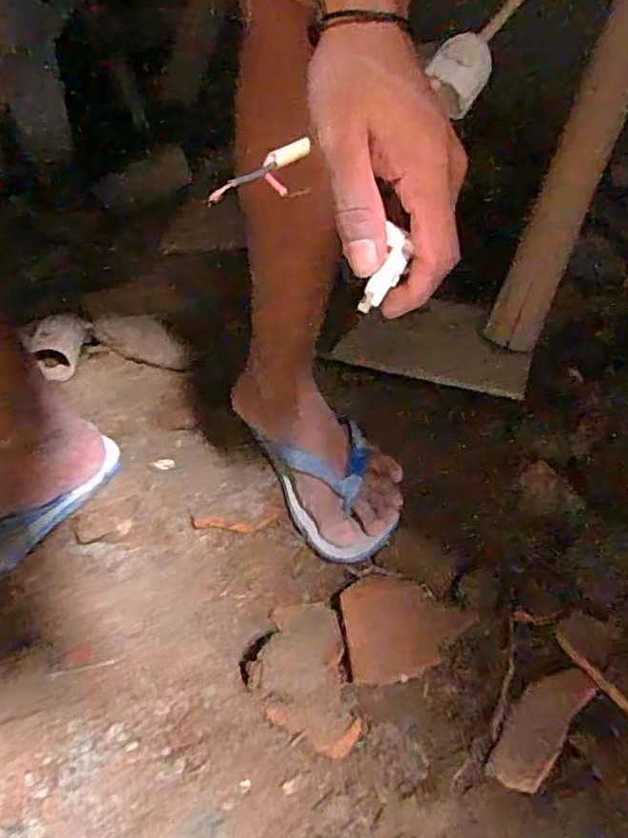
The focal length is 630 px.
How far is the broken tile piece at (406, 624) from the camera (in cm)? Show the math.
Edges: (340, 618), (475, 618)
Physical size ≈ 10.8 cm
Size in pixels = 475 − 340 = 135 px
Depth = focal length × physical size ÷ size in pixels = 630 × 10.8 ÷ 135 = 50.4 cm
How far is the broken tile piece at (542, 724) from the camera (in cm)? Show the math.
Edges: (574, 667), (504, 787)
Physical size ≈ 10.1 cm
Size in pixels = √((574 − 504)² + (787 − 667)²) = 139 px
Depth = focal length × physical size ÷ size in pixels = 630 × 10.1 ÷ 139 = 45.8 cm
